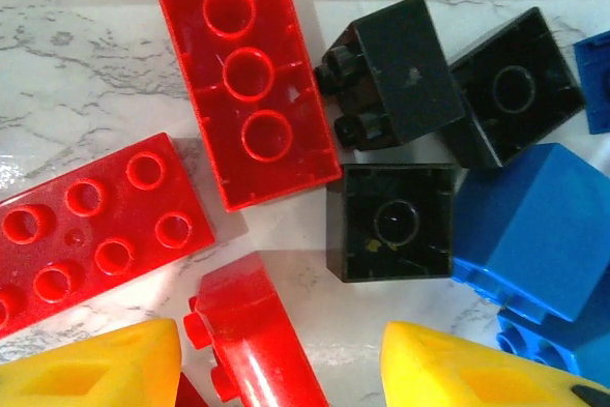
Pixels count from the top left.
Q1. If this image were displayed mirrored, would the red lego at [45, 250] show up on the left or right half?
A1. Right.

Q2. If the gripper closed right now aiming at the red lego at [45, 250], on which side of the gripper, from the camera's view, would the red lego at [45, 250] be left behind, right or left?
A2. Left.

